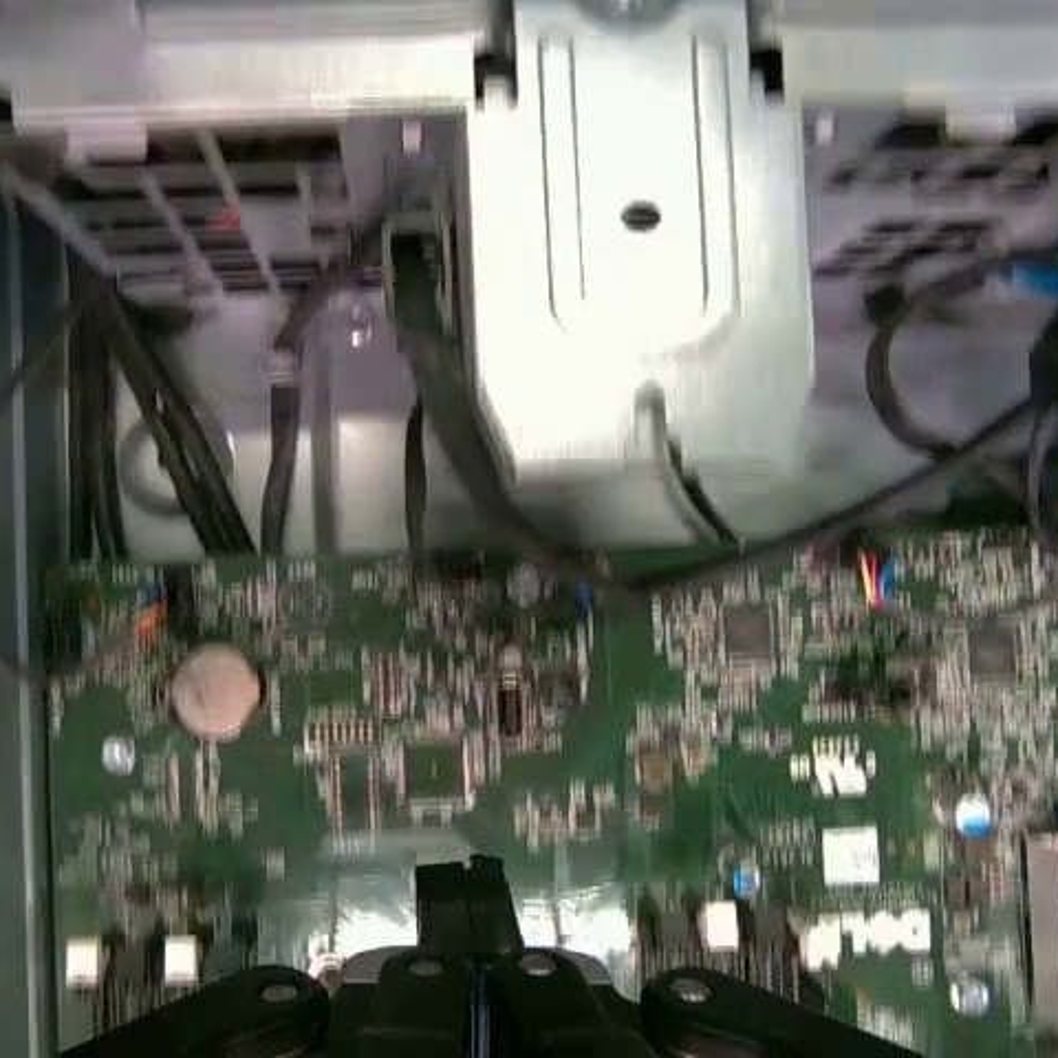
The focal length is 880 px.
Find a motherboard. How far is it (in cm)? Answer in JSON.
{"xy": [821, 781], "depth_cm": 20.2}
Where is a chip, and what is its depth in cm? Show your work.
Position in the image: (992, 651)
Endpoints: (992, 627), (992, 682)
Apparent size = 682 - 627 = 55 px
Actual size ≈ 1.3 cm
Depth = focal length · actual size / apparent size = 880 · 1.3 / 55 = 20.8 cm
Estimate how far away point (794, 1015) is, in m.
0.10
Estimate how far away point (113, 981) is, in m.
0.19
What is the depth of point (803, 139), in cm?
13.7
